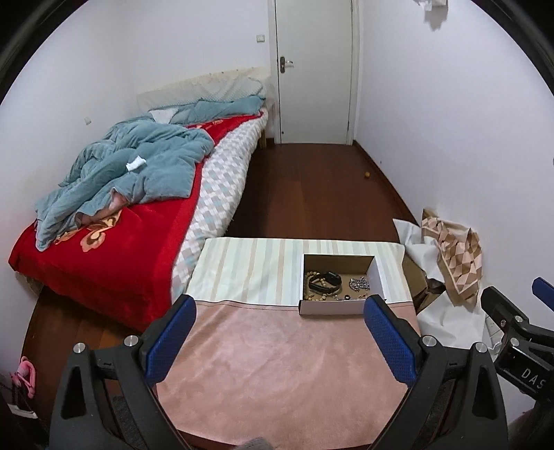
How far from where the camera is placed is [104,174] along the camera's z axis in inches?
28.37

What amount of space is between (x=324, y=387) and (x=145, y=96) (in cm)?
288.9

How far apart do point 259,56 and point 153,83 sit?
124.9 cm

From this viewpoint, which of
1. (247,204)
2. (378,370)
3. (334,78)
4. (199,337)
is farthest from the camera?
(334,78)

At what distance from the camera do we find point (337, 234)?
126.0 cm

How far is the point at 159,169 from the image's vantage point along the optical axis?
0.71m

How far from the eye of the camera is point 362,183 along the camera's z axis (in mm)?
1685

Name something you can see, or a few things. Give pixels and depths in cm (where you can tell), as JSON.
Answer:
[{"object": "small open cardboard box", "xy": [379, 277], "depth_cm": 42.8}, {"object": "closed white door", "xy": [313, 69], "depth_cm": 171.2}, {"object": "striped cloth", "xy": [249, 266], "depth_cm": 54.8}, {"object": "bed", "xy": [114, 225], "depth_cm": 62.1}, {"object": "pink cloth", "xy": [277, 356], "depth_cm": 38.1}, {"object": "silver chain", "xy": [358, 283]}]

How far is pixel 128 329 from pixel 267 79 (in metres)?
2.34

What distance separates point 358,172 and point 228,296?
1.75 meters

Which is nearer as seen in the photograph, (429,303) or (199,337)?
(199,337)

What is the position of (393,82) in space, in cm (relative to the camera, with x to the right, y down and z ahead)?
(88.1, -117.0, 113.6)

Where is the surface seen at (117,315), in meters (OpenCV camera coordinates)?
(-0.572, 0.287, 0.555)

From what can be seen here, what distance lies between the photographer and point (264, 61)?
1625 mm

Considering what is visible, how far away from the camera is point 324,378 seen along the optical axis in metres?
0.34

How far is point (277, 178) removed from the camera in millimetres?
1757

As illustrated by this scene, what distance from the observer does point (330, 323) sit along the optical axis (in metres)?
0.43

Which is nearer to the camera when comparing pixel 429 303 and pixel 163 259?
pixel 163 259
